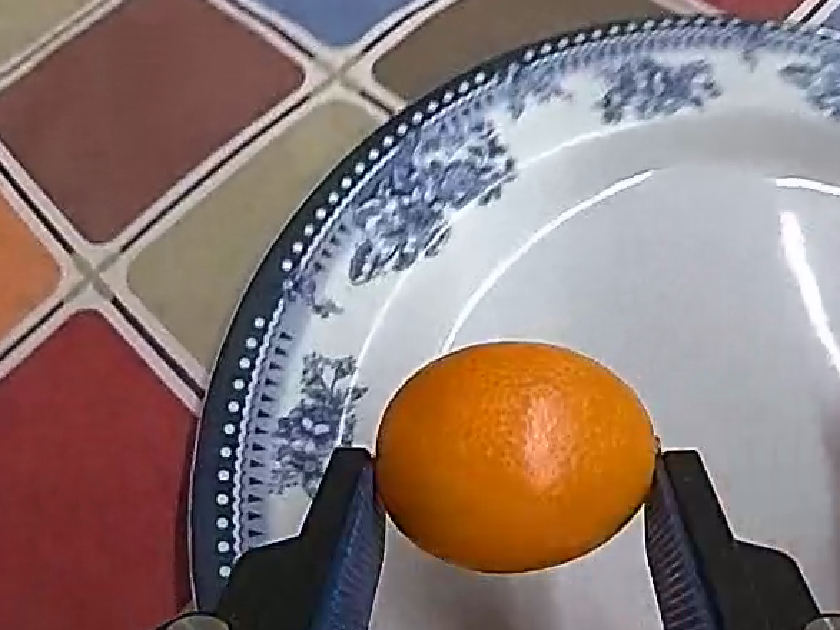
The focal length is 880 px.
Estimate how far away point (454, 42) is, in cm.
21.6
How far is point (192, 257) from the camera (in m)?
0.184
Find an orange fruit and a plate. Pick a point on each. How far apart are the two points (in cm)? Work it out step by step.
Orange fruit: pixel (511, 457), depth ~ 10.7 cm
Plate: pixel (766, 218), depth ~ 18.6 cm
Offset across the image ~ 6.4 cm
Depth offset = 18.6 - 10.7 = 7.9 cm
Total distance = sqrt(offset across the image**2 + depth offset**2) = sqrt(6.4**2 + 7.9**2) = 10.2 cm
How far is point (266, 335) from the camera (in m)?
0.160
